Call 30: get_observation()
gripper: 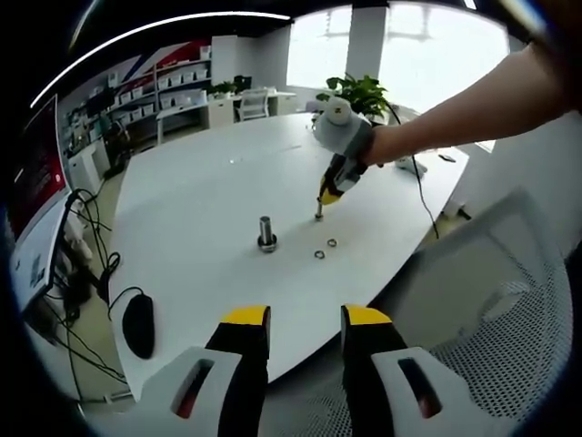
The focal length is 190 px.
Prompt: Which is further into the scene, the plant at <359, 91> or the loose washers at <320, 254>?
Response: The plant, it's more distant.

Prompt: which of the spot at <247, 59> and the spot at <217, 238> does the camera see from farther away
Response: That's the spot at <247, 59>.

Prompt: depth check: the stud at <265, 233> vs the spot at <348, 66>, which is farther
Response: Probably the spot at <348, 66>.

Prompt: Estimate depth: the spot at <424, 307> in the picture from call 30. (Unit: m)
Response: I'd estimate 0.235 m.

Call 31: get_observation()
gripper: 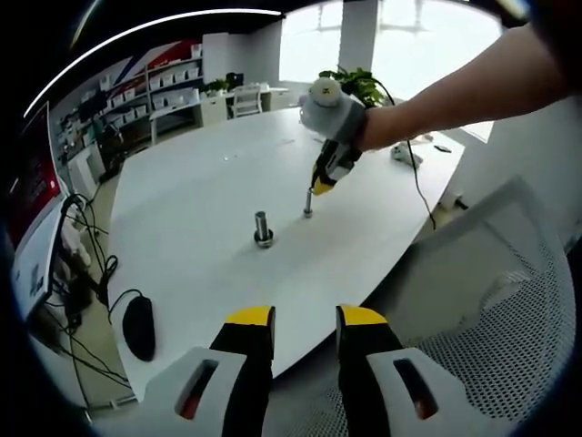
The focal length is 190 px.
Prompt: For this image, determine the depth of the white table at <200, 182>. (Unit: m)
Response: 0.510 m.

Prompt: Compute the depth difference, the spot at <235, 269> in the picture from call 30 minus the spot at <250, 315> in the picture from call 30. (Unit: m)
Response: 0.230 m more distance.

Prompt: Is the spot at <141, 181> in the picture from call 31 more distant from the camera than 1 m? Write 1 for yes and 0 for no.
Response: 0

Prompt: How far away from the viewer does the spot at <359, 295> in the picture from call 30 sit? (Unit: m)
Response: About 0.293 m from the camera.

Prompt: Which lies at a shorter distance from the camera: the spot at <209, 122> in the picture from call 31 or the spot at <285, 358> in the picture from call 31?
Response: The spot at <285, 358> in the picture from call 31 is in front.

